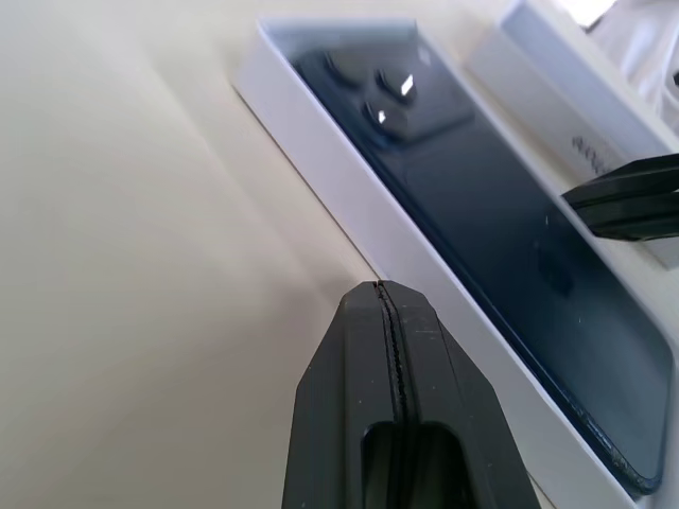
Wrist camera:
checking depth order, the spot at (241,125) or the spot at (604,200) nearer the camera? The spot at (241,125).
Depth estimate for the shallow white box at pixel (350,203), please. Roughly 4.5 in.
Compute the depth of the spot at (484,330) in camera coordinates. Roughly 4.0 in.
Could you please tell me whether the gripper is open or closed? The gripper is open, with a gap between its two fingers.
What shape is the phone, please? Rectangular with rounded corners.
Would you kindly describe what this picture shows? A dark smartphone lies with its camera side up in an open white box on a pale surface, with black gripper fingers in front of it and other white items nearby.
